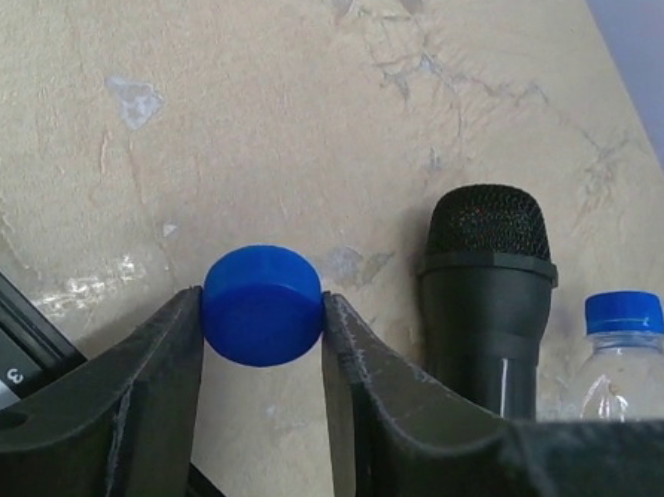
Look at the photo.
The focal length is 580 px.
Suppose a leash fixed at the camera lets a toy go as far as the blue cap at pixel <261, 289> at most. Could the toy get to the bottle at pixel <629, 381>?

No.

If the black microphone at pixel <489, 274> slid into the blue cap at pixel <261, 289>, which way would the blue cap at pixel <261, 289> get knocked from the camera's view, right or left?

Left.

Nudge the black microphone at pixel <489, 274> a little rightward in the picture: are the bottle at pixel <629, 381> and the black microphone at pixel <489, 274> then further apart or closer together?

Closer together.

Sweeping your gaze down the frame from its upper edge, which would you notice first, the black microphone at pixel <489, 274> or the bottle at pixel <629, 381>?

The black microphone.

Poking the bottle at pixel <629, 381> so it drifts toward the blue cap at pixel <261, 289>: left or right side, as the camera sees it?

Right.

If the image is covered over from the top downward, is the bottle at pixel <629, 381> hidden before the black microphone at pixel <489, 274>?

No.

